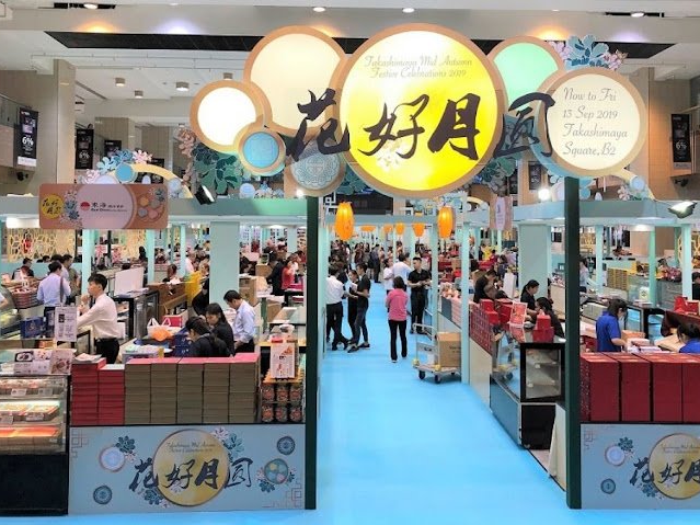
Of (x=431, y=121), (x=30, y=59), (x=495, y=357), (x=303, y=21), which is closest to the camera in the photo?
(x=431, y=121)

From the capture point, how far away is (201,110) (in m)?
4.63

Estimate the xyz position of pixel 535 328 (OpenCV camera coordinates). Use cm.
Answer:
(199, 71, 680)

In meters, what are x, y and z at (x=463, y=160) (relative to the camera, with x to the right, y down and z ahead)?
(0.76, -0.68, 4.23)

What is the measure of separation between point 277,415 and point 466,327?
482 centimetres

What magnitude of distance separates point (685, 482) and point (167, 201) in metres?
4.67

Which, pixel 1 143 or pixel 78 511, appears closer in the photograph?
pixel 78 511

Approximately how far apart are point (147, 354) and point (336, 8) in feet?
26.9

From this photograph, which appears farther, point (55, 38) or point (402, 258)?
point (402, 258)

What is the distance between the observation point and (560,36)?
12.4 m

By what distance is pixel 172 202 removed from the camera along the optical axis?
20.0 ft

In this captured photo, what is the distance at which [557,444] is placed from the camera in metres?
5.47

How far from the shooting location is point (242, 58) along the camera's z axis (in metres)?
14.7

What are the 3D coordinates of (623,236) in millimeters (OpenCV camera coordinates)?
(11811, -1133, 27276)

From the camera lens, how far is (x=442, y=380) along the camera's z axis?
935 cm

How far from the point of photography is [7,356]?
677cm

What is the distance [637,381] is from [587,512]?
108 cm

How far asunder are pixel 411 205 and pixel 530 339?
61.5ft

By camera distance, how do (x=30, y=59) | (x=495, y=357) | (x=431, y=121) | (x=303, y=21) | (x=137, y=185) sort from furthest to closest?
(x=30, y=59) > (x=303, y=21) > (x=495, y=357) > (x=137, y=185) > (x=431, y=121)

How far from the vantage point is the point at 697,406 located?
4.95 meters

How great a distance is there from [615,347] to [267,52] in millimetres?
4815

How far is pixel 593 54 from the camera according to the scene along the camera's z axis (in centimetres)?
470

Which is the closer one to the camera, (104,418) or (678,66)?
(104,418)
